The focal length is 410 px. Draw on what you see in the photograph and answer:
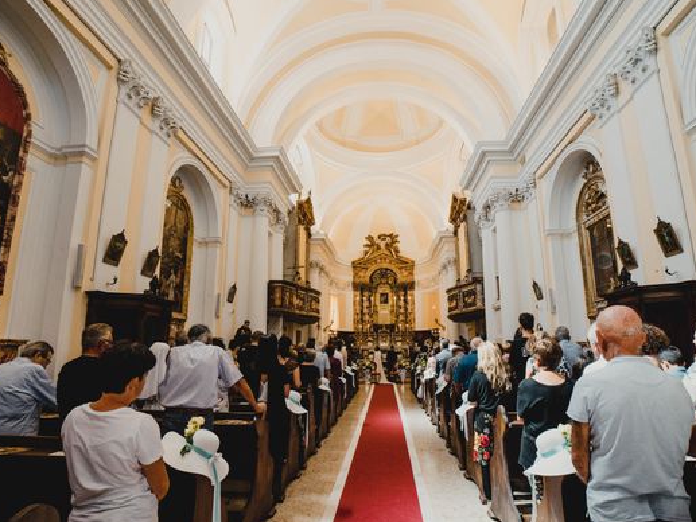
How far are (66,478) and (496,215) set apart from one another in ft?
32.9

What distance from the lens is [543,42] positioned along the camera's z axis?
917cm

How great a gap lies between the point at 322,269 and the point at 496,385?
656 inches

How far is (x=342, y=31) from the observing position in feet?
36.1

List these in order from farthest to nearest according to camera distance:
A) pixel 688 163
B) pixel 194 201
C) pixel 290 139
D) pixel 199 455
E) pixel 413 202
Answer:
pixel 413 202 → pixel 290 139 → pixel 194 201 → pixel 688 163 → pixel 199 455

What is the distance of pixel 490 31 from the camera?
9.85m

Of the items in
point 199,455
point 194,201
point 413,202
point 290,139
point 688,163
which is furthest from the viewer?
point 413,202

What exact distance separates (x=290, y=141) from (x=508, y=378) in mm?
10456

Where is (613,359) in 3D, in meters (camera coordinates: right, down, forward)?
(1.09, 0.41, 1.62)

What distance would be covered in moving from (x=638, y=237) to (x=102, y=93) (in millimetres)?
7468

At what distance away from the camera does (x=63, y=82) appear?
5.24 m

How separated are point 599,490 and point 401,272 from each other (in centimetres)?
2209

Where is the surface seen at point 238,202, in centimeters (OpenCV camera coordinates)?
(-272, -145, 1053)

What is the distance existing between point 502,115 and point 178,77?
7734 mm

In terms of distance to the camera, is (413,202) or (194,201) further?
(413,202)

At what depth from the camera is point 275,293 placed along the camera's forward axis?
10.9 m

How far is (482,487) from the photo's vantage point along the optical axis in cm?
373

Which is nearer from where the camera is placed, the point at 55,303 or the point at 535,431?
the point at 535,431

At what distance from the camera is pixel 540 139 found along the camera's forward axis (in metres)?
8.83

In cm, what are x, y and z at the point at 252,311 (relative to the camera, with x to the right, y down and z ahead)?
(-233, 126, 1013)

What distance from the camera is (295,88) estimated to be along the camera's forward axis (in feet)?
37.6

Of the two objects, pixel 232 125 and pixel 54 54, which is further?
pixel 232 125

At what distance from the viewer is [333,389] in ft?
25.5
